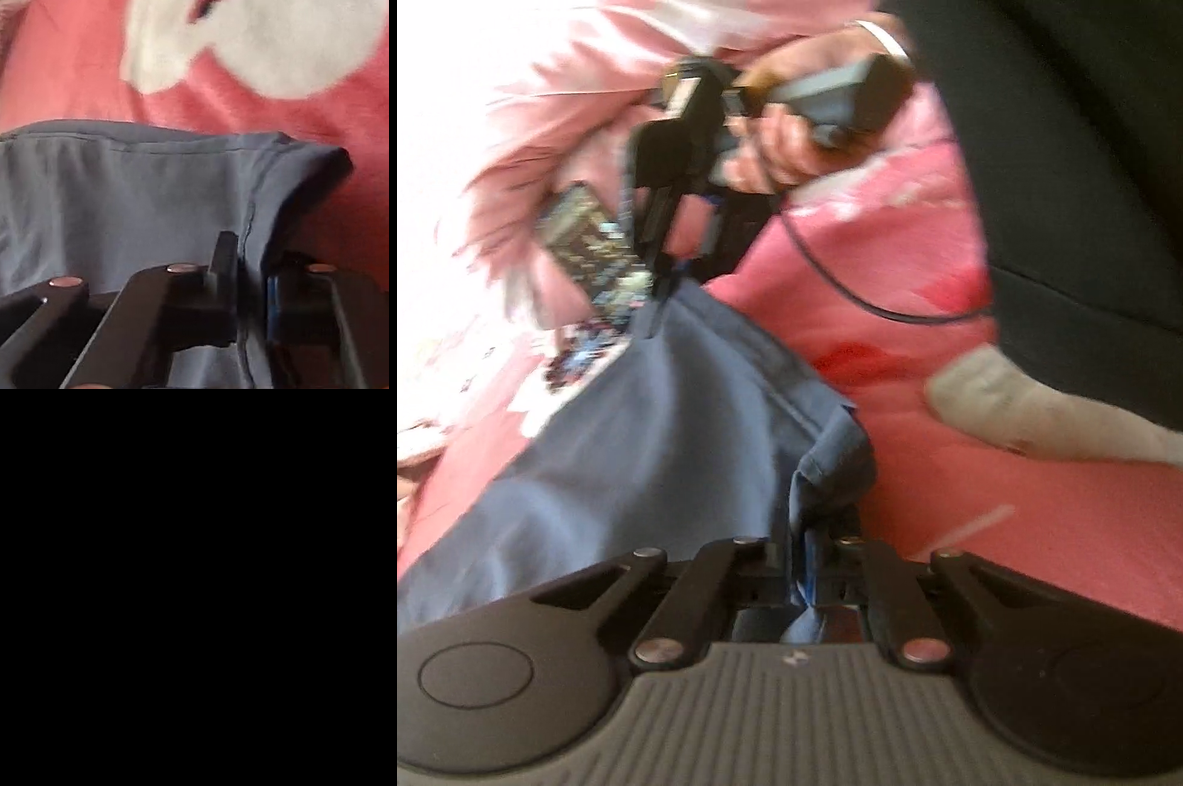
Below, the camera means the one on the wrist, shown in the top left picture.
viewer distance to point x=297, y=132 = 18.6 cm
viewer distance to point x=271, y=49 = 20.2 cm
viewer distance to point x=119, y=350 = 7.2 cm
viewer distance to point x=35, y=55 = 44.9 cm
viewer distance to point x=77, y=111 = 35.3 cm
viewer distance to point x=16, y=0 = 49.0 cm
